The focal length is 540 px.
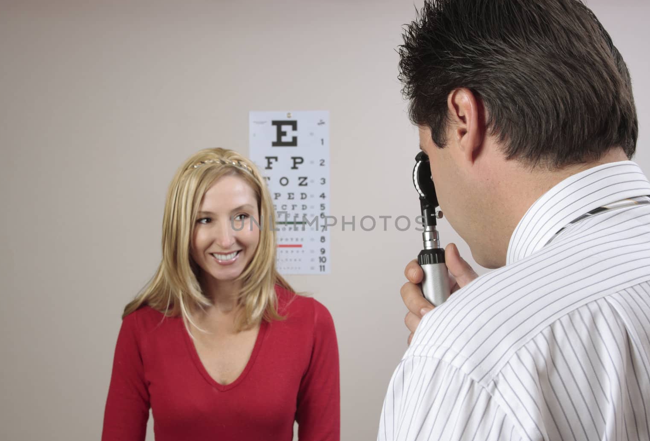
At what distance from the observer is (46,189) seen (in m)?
2.64

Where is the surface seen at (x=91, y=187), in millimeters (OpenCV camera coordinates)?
(-1135, -160, 2625)

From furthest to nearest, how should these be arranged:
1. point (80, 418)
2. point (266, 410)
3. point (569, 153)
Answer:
point (80, 418)
point (266, 410)
point (569, 153)

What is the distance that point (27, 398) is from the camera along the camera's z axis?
2609 mm

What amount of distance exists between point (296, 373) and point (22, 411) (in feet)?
6.53

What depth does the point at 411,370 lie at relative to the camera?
43 cm

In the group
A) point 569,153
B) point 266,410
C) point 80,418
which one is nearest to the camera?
point 569,153

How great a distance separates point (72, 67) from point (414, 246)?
189cm

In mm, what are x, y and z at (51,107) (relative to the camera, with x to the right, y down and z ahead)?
(-1341, -553, 2644)

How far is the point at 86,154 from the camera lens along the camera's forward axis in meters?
2.63

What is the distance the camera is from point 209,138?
2.62 meters

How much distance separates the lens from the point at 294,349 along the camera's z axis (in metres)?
1.33

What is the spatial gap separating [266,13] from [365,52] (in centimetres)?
51

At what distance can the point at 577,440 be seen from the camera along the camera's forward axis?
0.39 metres

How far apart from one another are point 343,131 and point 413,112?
191 centimetres

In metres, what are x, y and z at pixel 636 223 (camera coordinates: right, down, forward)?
(0.27, 0.00, 0.46)

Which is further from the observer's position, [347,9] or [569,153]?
[347,9]

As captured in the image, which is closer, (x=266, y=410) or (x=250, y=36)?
(x=266, y=410)

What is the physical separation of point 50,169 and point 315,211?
51.6 inches

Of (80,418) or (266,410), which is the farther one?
(80,418)

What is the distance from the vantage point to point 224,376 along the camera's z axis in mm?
1289

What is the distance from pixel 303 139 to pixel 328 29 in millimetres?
550

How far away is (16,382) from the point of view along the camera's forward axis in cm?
261
